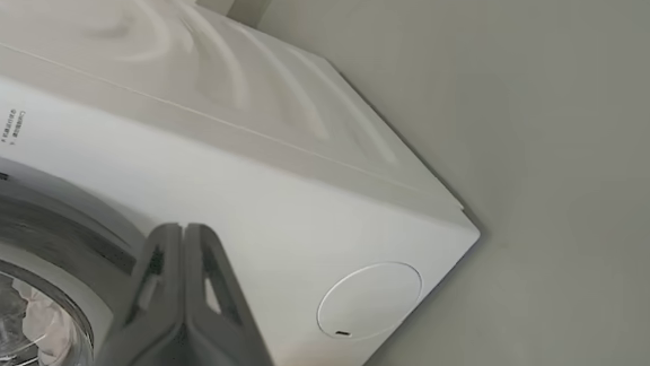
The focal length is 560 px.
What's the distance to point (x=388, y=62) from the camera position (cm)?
Looks like 71.7 centimetres.
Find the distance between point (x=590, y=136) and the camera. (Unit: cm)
It's about 50.2 centimetres away.
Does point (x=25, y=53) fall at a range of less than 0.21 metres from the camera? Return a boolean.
False
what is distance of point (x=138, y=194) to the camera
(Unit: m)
About 0.381 metres.
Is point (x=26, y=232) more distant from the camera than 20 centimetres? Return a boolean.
True
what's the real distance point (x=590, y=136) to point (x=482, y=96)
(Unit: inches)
About 4.8 inches.
